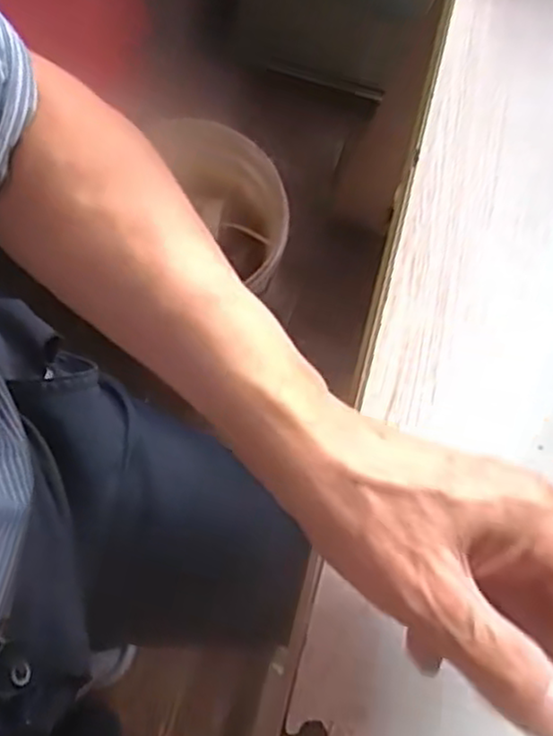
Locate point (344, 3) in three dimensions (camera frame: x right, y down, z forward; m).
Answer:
(0.120, -0.684, 1.303)

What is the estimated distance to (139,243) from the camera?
0.961 ft

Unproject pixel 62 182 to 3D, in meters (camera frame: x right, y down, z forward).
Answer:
(-0.096, -0.083, 0.302)

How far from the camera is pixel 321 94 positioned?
3.885ft

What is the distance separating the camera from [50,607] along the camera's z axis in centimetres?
42.1

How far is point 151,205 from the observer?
30.4 cm

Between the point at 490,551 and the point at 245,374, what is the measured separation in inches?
4.00

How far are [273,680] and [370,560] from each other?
0.440m

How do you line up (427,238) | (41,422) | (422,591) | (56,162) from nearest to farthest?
1. (422,591)
2. (56,162)
3. (427,238)
4. (41,422)

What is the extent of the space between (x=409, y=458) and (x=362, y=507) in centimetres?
2.5

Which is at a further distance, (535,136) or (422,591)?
(535,136)

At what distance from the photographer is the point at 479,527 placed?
250 millimetres

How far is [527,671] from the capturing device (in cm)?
24.6

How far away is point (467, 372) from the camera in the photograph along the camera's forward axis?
0.375 meters

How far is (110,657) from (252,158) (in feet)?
2.306

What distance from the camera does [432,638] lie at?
9.68 inches

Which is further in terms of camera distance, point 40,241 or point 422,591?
point 40,241

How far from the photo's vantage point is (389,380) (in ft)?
1.204

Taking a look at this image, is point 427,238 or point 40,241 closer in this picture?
point 40,241

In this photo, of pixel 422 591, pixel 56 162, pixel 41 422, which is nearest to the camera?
pixel 422 591

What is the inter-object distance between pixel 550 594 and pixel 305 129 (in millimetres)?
1081

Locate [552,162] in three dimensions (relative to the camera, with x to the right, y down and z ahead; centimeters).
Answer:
(14.7, -11.4, 40.1)

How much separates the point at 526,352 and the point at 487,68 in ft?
0.540
